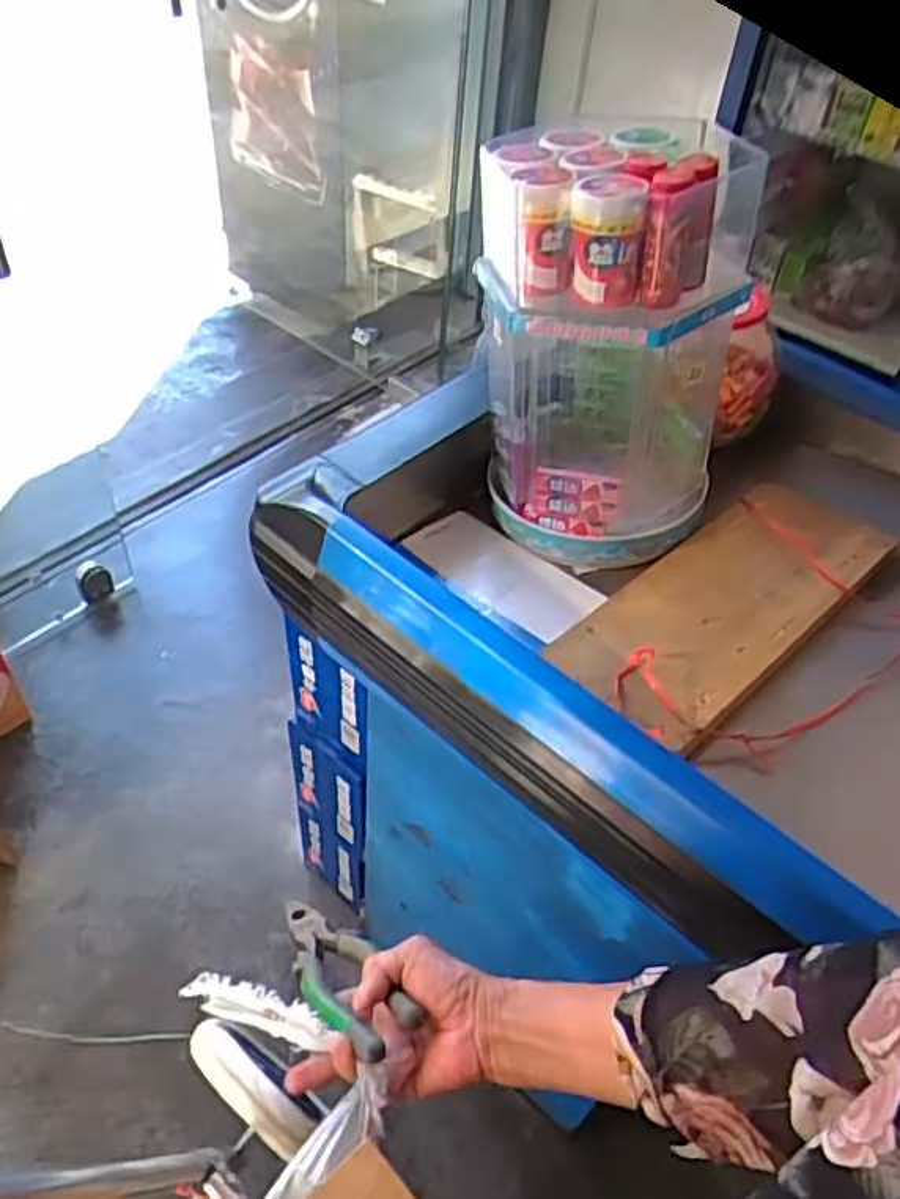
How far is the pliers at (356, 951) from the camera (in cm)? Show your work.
Opposite edges: (295, 902), (406, 1031)
Actual span parallel to the image plane ≈ 12.0 cm
Apparent span = √((406 - 295)² + (1031 - 902)²) = 170 px
Focal length ≈ 890 px
Distance from the camera = focal length × actual span / apparent span = 890 × 12.0 / 170 = 62.8 cm
